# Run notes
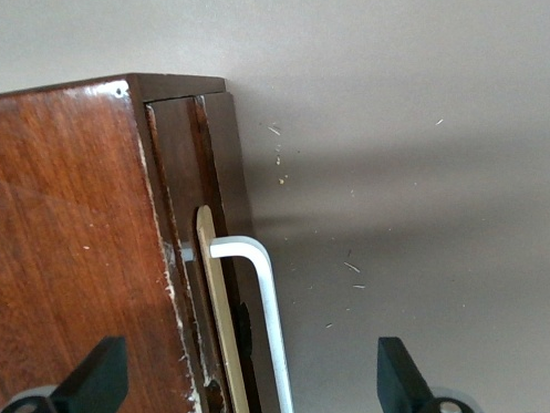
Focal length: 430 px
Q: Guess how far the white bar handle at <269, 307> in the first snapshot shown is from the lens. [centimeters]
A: 23.8
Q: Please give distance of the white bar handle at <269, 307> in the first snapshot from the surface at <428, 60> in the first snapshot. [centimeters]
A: 24.2
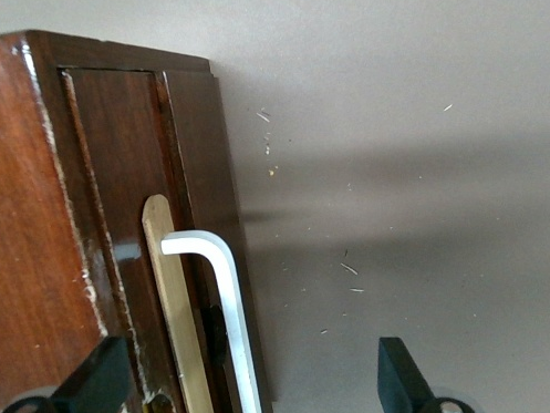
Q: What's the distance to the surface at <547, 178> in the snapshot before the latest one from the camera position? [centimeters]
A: 36.7
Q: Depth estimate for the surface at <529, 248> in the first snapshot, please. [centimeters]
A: 38.5
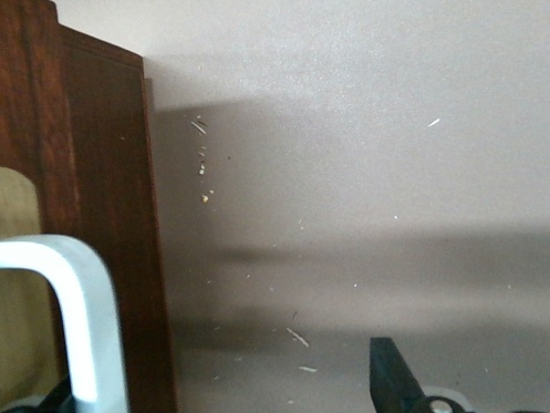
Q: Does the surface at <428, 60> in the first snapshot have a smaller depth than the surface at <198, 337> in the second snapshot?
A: No.
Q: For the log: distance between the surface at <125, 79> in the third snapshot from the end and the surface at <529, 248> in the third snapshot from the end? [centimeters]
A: 37.3
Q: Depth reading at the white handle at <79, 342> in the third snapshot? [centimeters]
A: 11.6
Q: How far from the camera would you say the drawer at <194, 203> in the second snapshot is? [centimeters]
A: 24.8
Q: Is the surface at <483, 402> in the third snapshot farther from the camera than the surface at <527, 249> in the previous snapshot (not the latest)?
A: No.
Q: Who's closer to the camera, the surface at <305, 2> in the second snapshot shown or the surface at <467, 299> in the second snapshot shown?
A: surface at <305, 2> in the second snapshot shown
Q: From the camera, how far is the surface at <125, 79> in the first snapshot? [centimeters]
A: 16.0
